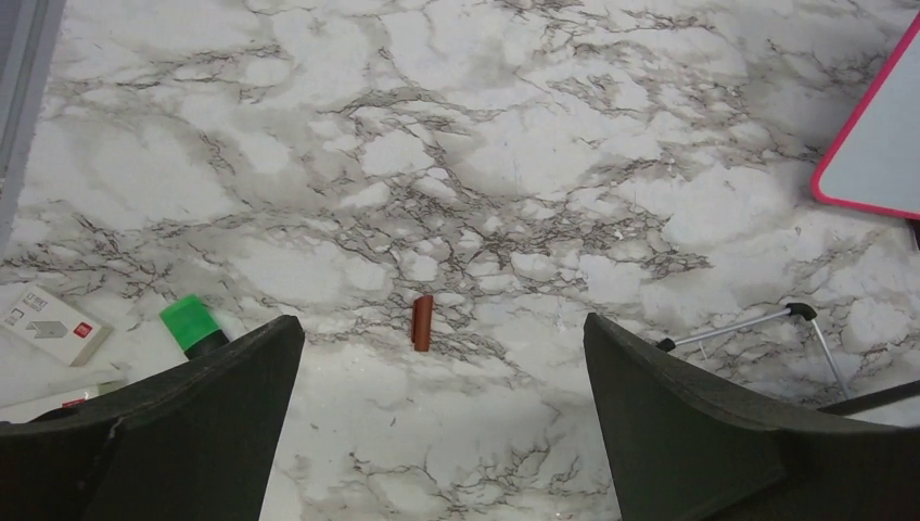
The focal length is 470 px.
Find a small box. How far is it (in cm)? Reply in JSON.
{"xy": [42, 320], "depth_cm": 30.4}
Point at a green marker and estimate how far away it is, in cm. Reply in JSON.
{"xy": [190, 322], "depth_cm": 31.8}
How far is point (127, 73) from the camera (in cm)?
36.4
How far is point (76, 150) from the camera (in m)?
0.345
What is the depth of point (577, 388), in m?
0.371
